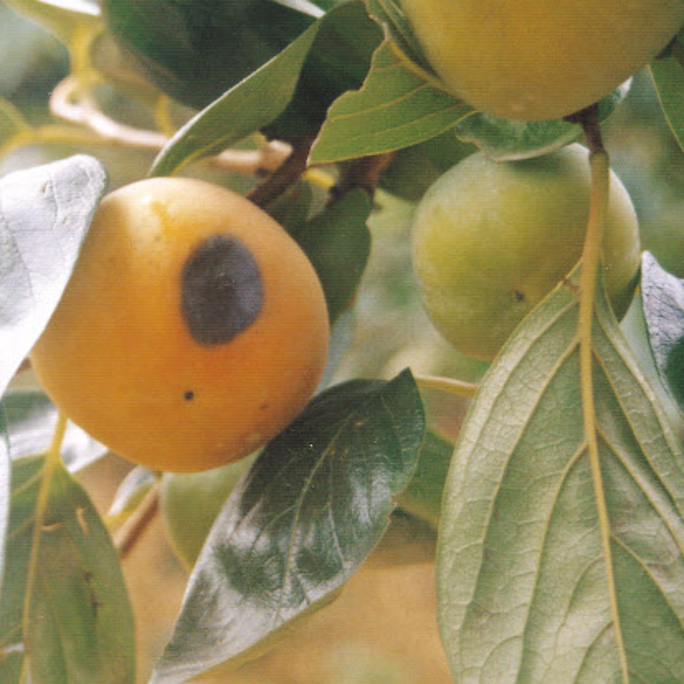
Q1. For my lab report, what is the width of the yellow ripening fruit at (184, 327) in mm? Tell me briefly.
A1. In reality, the yellow ripening fruit at (184, 327) is 65 mm wide.

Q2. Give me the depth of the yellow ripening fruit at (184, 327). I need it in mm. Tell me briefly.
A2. From the viewpoint of this photo, the yellow ripening fruit at (184, 327) is 327 mm away.

